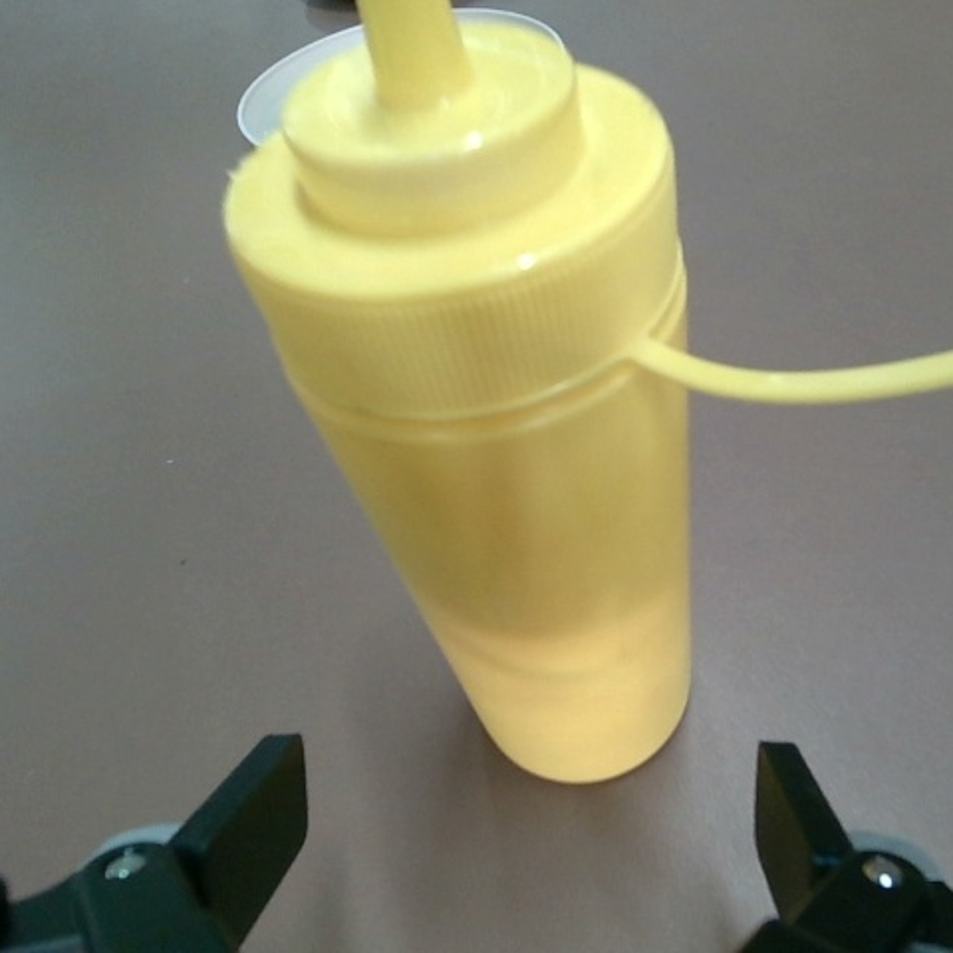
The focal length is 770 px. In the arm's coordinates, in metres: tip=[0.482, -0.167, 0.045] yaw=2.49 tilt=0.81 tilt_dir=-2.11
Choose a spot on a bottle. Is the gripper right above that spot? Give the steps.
Bottle: pixel (495, 455)
Spot straight below the gripper: (570, 825)
Gap right in the picture ≈ 0.009 m, after correcting for the viewing angle (in raw pixels, the point is left of the landing spot)
Gap up in the picture ≈ 0.010 m
Picture right, in the arm's axes = (cos(yaw), sin(yaw)) = (cos(2.49), sin(2.49)) = (-0.795, 0.606)
Picture up, in the arm's axes = (-sin(yaw), cos(yaw)) = (-0.606, -0.795)
Move = gap right × picture right + gap up × picture up = 0.009 × (-0.795, 0.606) + 0.010 × (-0.606, -0.795) = (-0.013, -0.002) m
New position = tip + move = (0.482, -0.167) + (-0.013, -0.002) = (0.469, -0.169) m
Length of the move = √((-0.013)² + (-0.002)²) = 0.013 m
Lined up (within 0.02 m)? 0.013 < 0.02, so yes
